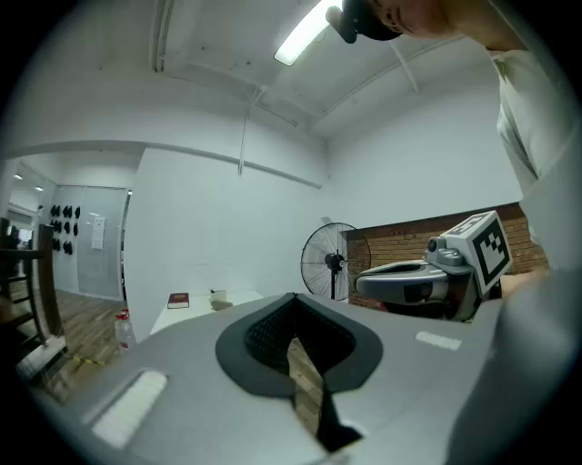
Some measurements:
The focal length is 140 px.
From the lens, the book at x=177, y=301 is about 28.5 inches away.
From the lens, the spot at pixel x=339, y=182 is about 73.9 inches away.
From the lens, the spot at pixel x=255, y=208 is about 53.3 inches away.
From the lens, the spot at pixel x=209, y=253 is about 42.2 inches away.
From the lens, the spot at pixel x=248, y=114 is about 51.4 inches away.
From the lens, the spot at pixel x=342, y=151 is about 73.0 inches away.
